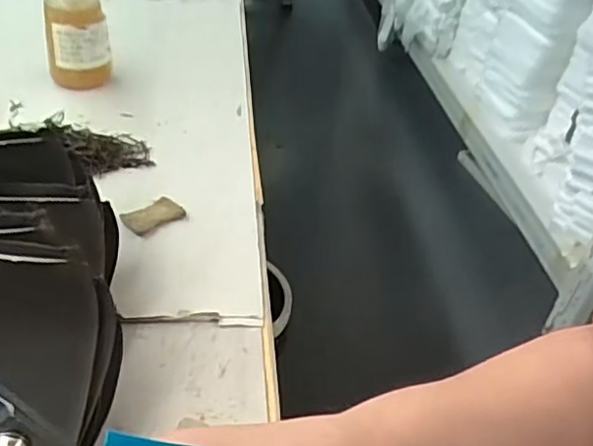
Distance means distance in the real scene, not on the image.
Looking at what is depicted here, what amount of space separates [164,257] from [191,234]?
0.04 metres

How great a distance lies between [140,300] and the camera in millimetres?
444

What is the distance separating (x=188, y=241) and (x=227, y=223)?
0.04 meters

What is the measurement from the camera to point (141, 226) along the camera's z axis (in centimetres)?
50.3

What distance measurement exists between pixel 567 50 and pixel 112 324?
2084mm

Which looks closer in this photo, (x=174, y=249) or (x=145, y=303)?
(x=145, y=303)

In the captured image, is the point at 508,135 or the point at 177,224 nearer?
the point at 177,224

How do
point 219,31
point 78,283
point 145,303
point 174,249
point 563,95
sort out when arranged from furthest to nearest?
point 563,95
point 219,31
point 174,249
point 145,303
point 78,283

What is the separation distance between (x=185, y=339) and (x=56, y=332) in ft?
0.38

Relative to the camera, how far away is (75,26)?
63.8 cm

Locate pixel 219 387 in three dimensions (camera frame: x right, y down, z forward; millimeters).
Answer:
(-49, 104, 396)

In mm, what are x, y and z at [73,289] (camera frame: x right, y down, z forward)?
(-115, 35, 323)

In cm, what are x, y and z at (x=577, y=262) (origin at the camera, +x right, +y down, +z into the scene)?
(68.7, 9.8, 158.1)

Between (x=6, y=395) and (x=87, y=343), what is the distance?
0.17 metres

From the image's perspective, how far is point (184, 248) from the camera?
50.8 centimetres

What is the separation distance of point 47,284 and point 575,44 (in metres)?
2.07

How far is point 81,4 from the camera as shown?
63.6 centimetres

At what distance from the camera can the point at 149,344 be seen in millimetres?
419

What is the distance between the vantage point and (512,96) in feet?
7.31

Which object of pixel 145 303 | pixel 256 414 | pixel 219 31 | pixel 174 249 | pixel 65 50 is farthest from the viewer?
pixel 219 31

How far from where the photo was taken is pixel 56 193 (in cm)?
41.3

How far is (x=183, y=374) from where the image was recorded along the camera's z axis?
401mm

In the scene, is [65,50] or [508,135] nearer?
[65,50]
